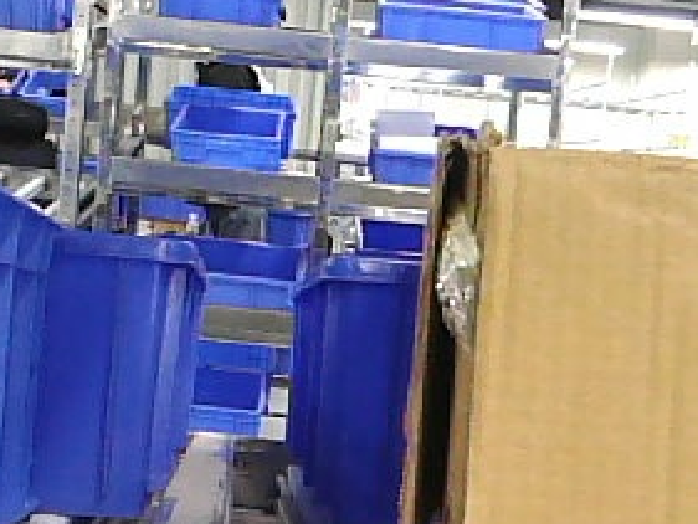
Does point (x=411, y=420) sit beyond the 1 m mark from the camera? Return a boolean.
False
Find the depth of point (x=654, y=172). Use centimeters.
It's roughly 42.5 cm from the lens.
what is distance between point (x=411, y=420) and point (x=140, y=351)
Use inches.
approx 12.5 in
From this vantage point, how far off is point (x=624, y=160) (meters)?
I'd estimate 0.426 m.
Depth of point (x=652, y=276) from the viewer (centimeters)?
That's 42.0 cm.
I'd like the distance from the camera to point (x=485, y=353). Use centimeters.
Somewhere near 41.8 cm.
